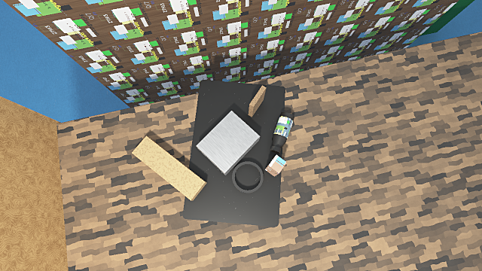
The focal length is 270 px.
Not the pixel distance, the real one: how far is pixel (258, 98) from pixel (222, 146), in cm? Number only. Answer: 17
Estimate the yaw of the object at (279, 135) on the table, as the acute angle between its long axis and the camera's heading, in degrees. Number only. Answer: 19
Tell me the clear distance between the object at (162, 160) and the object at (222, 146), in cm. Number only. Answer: 5
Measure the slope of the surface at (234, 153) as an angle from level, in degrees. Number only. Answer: 0
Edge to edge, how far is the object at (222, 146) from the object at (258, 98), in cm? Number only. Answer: 4
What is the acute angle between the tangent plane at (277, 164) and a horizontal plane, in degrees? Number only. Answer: 0
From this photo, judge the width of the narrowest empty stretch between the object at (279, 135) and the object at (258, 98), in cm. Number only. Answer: 7
